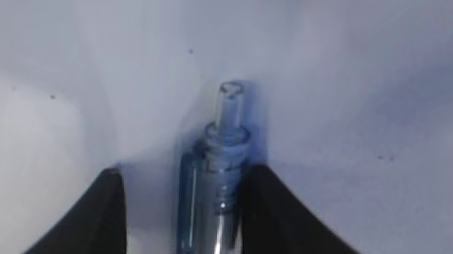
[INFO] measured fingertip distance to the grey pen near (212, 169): 1.5 centimeters.
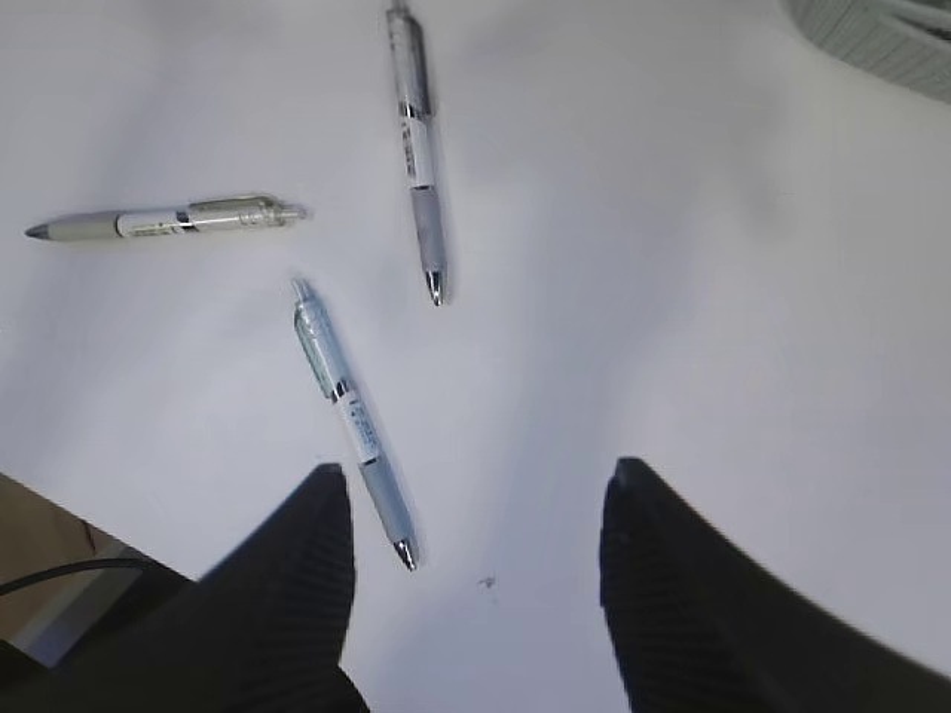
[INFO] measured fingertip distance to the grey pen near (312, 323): 24.3 centimeters.
